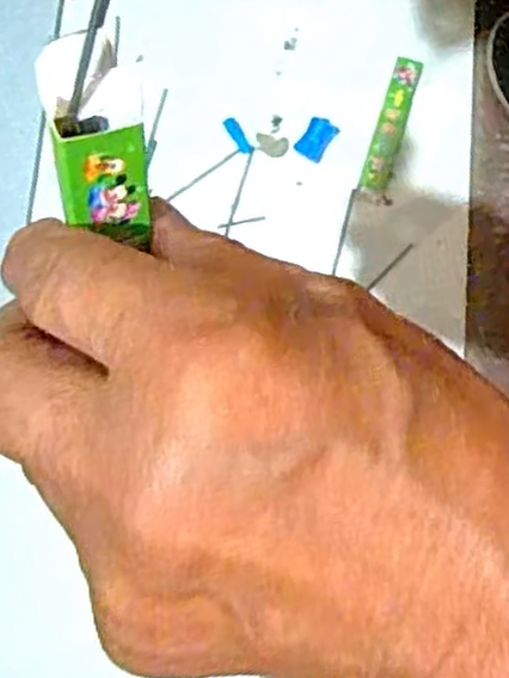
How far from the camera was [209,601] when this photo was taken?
166mm

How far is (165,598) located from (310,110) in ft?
1.629

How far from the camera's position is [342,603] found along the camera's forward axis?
0.166m

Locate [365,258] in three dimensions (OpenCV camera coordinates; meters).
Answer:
(0.077, -0.056, 0.602)

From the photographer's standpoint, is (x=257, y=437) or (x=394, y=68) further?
(x=394, y=68)

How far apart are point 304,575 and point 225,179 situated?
0.485 meters

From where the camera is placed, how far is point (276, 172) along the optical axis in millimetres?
617

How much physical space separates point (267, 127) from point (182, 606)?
49.4cm

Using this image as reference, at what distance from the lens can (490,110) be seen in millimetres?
603

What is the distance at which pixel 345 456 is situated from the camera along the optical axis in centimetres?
15.6

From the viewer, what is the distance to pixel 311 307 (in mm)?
170

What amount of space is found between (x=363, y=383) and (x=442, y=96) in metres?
0.491

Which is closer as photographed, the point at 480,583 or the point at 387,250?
the point at 480,583

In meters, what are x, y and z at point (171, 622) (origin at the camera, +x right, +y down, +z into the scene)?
(-0.014, 0.048, 0.168)

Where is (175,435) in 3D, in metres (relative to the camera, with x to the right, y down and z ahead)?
(-0.013, 0.015, 0.153)

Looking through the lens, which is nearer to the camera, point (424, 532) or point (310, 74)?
point (424, 532)

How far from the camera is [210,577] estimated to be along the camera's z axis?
163 mm

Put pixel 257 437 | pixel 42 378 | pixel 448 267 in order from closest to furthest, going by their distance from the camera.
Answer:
pixel 257 437 < pixel 42 378 < pixel 448 267

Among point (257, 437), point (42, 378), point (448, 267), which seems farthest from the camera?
point (448, 267)

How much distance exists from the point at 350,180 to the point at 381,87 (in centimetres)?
7.2

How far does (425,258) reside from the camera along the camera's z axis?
598 millimetres

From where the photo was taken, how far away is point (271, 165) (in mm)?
617

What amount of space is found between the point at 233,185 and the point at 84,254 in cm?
45.5
